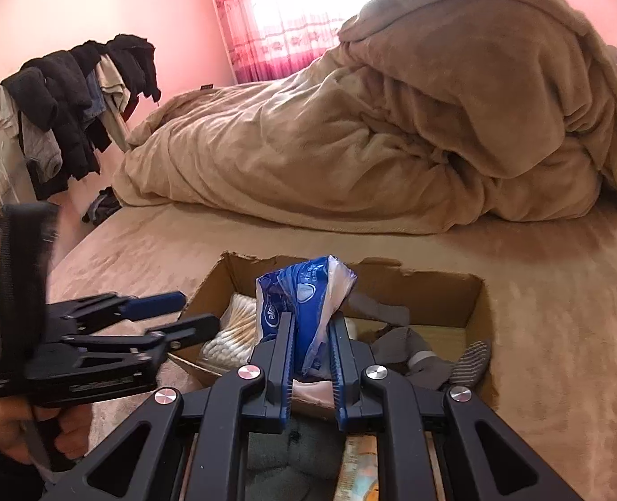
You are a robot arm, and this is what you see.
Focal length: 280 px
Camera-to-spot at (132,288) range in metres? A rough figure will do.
0.38 m
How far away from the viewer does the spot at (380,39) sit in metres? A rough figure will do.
0.24 m
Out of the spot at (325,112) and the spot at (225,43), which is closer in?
The spot at (325,112)
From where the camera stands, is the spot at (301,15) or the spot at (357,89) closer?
The spot at (357,89)
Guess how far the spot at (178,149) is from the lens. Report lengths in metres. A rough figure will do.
0.52 m
